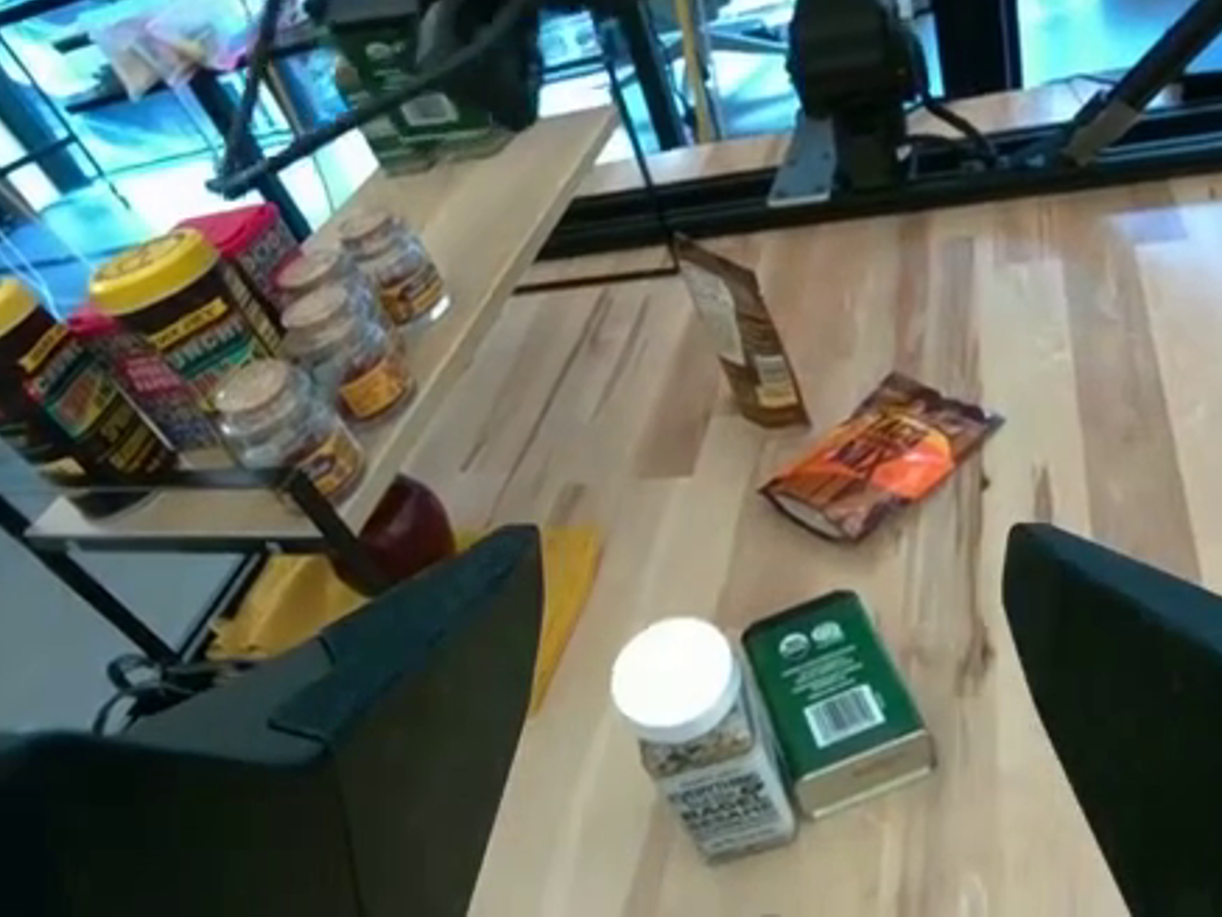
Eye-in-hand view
From the image, the width of the white-lidded seasoning jar at pixel <680, 691> is estimated at 4.6 centimetres.
The white-lidded seasoning jar at pixel <680, 691> has a depth from the camera of 31.4 centimetres.
